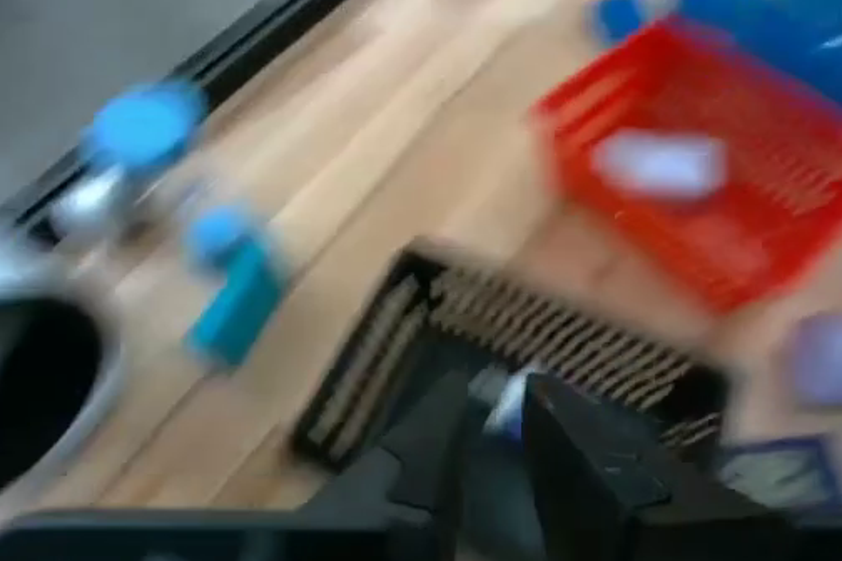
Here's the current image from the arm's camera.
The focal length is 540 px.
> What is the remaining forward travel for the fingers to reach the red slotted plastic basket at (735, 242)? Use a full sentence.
In the pointing direction, the distance still to close between the jaws and the red slotted plastic basket at (735, 242) is 19.8 cm.
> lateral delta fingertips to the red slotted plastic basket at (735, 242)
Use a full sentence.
For the fingers to line up with the red slotted plastic basket at (735, 242), the hand should shift 15.1 cm to the right.
